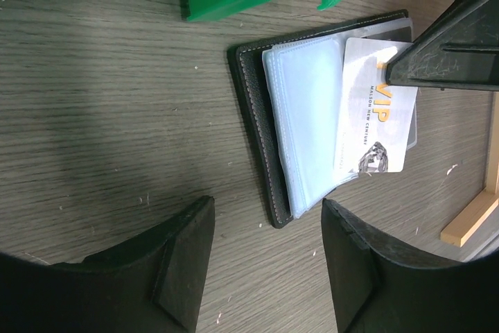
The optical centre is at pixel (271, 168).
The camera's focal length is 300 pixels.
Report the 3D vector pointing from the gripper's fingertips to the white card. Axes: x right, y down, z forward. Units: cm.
(7.1, -6.0, 4.6)
